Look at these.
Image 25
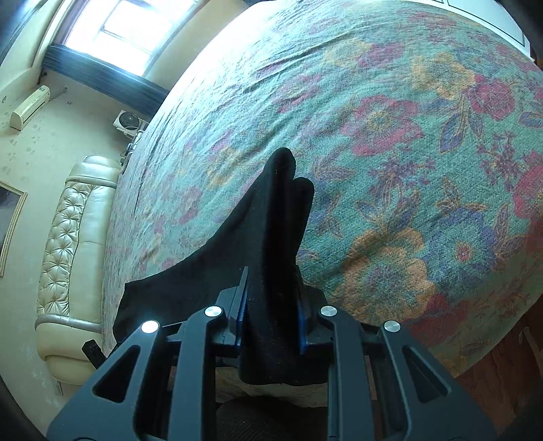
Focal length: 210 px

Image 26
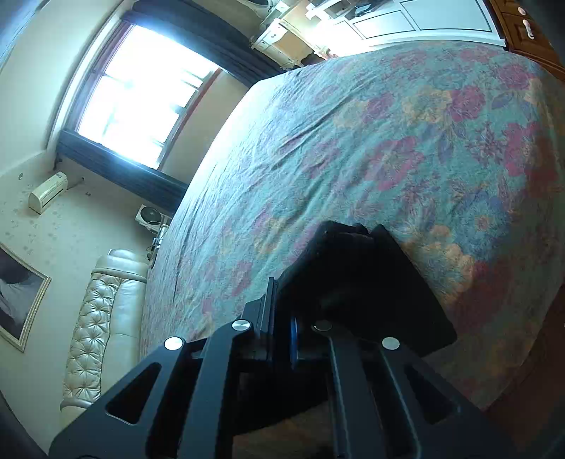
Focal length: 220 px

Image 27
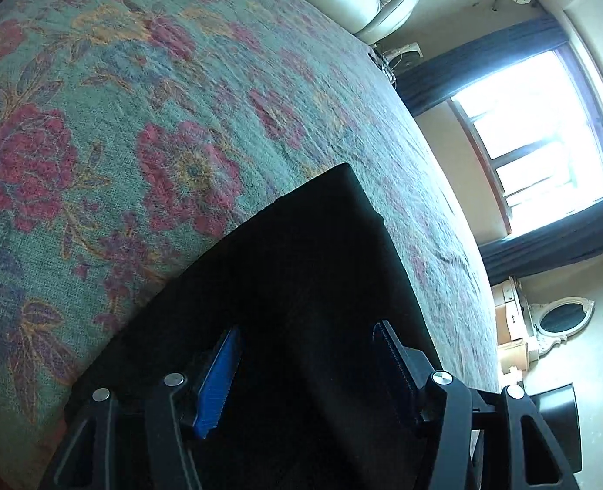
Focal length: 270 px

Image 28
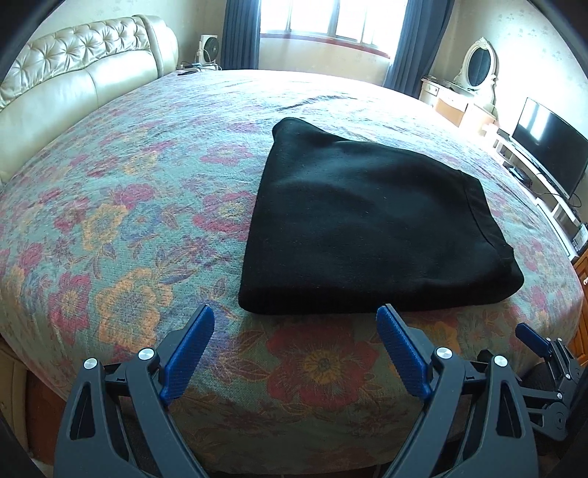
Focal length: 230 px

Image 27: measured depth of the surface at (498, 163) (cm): 248.1
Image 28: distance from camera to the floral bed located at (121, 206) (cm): 21.8
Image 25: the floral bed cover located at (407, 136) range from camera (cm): 13.2
